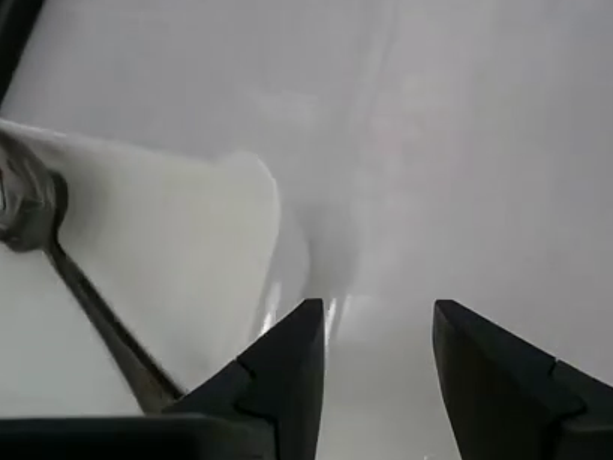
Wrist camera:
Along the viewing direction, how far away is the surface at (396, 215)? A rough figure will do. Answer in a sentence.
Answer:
The camera depth at the surface at (396, 215) is 24 cm.
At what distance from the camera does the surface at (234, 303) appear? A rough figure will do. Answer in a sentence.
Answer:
The surface at (234, 303) sits 25 cm from the camera.
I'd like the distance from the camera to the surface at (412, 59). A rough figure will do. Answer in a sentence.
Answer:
In this image, the depth of the surface at (412, 59) is roughly 25 cm.
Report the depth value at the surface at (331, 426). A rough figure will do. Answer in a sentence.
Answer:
In camera coordinates, the surface at (331, 426) has a depth of 23 cm.
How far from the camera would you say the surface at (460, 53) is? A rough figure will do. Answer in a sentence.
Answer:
From the viewpoint of this photo, the surface at (460, 53) is 25 cm away.
